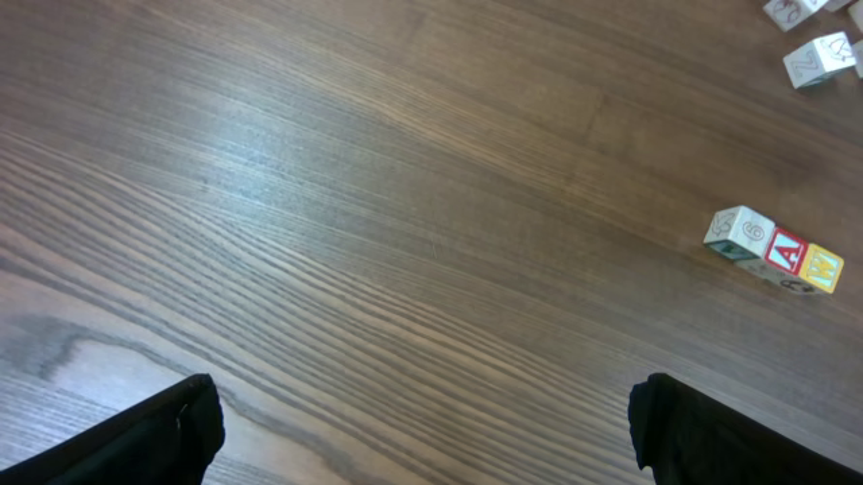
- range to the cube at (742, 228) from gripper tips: 33.3 cm
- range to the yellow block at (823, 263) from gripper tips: 37.8 cm
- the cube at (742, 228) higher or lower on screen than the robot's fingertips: higher
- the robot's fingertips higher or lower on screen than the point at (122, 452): higher
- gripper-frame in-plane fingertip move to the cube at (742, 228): 23.4 cm right, 6.1 cm down
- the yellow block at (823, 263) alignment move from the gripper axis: 29.7 cm right, 8.6 cm down
